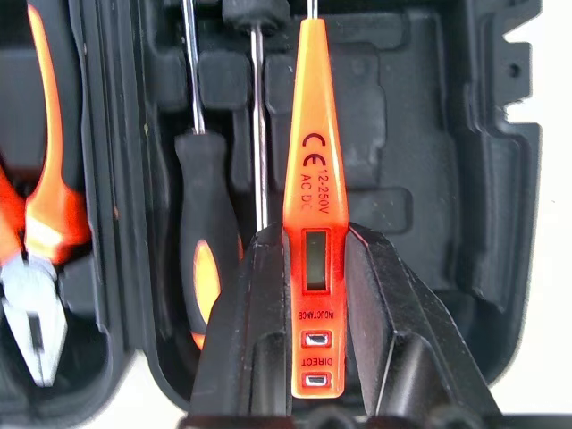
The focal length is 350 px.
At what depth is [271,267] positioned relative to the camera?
0.073m

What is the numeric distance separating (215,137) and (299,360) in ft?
0.252

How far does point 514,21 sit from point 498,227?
69 mm

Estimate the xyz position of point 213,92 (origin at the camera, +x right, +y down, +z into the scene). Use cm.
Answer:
(-2.5, -4.2, 12.1)

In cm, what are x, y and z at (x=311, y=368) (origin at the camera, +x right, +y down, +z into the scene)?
(0.7, 4.5, 10.2)

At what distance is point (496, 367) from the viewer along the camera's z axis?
0.125 metres

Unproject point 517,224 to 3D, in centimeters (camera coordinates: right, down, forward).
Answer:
(7.9, 0.4, 12.1)

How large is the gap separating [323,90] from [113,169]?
74mm

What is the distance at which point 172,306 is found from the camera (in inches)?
5.00

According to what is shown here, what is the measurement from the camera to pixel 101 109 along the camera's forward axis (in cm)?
11.4

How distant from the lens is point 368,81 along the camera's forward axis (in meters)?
0.120

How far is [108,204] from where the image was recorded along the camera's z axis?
11.6 cm

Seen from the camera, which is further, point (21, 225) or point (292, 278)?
point (21, 225)

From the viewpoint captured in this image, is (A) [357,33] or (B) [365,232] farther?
(A) [357,33]

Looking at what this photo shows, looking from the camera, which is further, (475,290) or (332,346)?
(475,290)

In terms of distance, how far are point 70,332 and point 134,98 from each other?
3.46 inches

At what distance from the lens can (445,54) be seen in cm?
13.3

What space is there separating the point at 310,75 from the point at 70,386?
137 mm

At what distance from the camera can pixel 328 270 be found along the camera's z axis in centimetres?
9.3

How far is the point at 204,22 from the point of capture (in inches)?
4.98

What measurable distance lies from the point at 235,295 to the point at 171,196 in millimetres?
69
